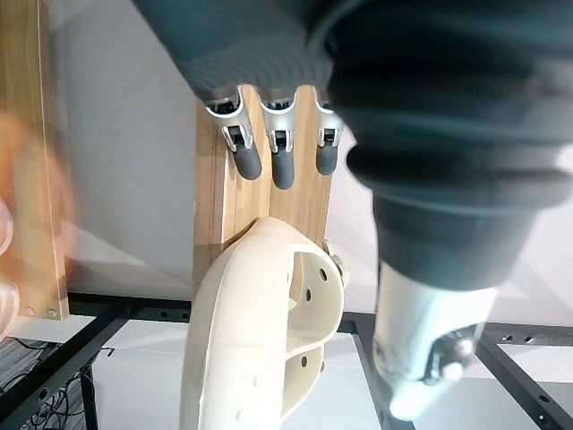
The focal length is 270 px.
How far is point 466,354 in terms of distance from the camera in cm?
6.3

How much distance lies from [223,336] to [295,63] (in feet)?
0.329

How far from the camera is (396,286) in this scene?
66mm

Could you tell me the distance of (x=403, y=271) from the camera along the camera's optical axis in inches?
2.48

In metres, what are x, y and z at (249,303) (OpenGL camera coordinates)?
(-0.021, -0.036, -0.120)

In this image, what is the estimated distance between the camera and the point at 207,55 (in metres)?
0.060

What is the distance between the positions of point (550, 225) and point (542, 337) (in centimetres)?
19.5

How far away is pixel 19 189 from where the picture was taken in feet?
1.007

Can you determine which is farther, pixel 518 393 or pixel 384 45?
pixel 518 393

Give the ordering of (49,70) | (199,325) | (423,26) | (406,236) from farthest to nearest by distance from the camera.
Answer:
1. (49,70)
2. (199,325)
3. (406,236)
4. (423,26)

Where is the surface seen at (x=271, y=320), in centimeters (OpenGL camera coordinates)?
(-1.2, -4.6, -12.5)

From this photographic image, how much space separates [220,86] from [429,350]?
3.31 inches

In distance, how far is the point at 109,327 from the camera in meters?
0.351

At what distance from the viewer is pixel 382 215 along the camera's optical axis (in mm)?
69

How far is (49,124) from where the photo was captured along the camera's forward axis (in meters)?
0.308

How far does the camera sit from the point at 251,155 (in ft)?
0.406

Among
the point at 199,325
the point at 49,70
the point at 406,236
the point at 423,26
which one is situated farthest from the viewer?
the point at 49,70

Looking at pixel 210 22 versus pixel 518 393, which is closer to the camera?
pixel 210 22

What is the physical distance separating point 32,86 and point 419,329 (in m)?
0.422

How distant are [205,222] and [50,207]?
0.323 meters

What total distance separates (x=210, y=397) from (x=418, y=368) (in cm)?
8.0

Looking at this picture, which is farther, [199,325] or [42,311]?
[42,311]

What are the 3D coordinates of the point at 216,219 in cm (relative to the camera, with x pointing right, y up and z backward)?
(-3.7, 0.1, -12.4)
